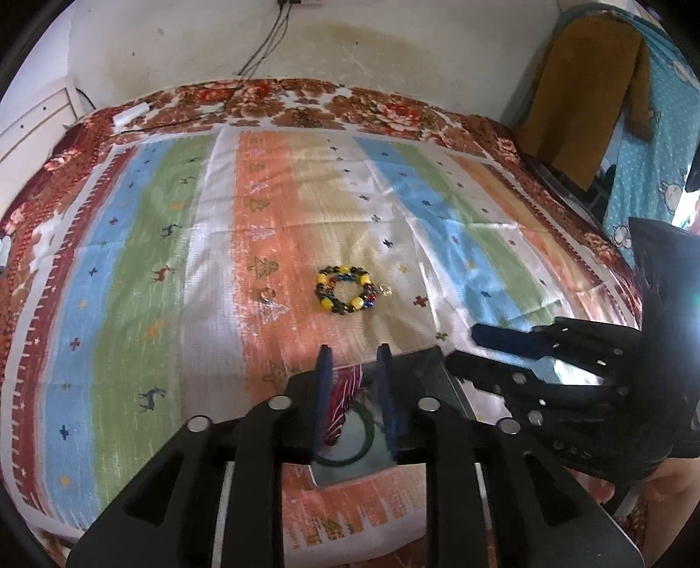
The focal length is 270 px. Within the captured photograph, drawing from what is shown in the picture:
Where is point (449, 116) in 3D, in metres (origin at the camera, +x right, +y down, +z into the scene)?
(0.403, -0.736, 0.928)

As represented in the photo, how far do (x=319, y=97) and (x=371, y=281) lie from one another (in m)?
0.795

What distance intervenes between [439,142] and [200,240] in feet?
2.905

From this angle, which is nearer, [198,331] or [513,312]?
[198,331]

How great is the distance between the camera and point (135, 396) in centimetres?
18.4

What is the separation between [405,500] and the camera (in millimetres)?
189

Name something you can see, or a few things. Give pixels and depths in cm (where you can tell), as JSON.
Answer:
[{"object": "multicoloured bead bracelet", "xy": [346, 294]}, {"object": "blurred red bead bracelet", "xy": [344, 398]}, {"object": "small ring", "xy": [266, 296]}, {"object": "metal tray", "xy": [433, 372], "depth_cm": 22.7}, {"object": "white power strip", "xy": [131, 115]}, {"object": "green bangle", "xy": [368, 442]}]

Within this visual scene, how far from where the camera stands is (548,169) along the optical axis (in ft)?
3.065

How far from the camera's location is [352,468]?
204 millimetres

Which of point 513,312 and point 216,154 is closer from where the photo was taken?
point 513,312

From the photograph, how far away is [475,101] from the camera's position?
97.0 cm

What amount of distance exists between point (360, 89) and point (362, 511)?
1167 mm

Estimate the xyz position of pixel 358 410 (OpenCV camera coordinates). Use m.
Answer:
(0.003, 0.119, 0.244)

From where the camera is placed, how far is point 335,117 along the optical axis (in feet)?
2.438

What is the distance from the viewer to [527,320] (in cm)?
38.4

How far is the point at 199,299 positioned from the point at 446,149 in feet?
3.025

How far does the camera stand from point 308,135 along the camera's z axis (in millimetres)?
624

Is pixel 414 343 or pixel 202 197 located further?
pixel 202 197
